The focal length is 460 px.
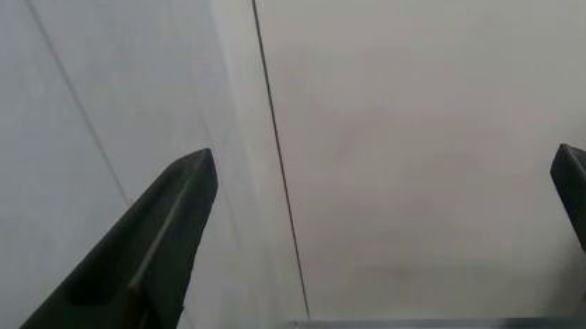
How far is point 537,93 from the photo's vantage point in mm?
404

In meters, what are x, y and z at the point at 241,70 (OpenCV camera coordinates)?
(-0.045, -0.086, 0.435)

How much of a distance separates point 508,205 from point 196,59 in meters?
0.371

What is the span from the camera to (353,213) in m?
0.538

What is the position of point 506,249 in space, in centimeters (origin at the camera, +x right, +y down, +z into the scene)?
(27.6, 11.0, 55.2)

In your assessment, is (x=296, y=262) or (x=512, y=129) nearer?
(x=512, y=129)

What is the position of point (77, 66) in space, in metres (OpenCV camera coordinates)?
(-0.104, -0.048, 0.241)

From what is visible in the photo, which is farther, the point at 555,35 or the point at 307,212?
the point at 307,212

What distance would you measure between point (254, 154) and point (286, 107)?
7.3cm

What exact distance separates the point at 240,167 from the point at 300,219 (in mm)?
114

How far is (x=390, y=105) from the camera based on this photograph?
43.6cm

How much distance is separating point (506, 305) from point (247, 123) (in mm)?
471

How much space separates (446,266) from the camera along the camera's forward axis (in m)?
0.587

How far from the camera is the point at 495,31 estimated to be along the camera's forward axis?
1.229 feet

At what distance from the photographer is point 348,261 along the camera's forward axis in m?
0.601

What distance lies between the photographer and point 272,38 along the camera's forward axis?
41.0 centimetres

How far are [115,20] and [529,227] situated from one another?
485 mm

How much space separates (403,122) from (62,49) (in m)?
0.307

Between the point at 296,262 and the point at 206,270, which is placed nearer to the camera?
the point at 206,270

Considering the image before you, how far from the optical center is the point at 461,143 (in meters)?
0.453

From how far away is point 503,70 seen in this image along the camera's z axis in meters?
0.395
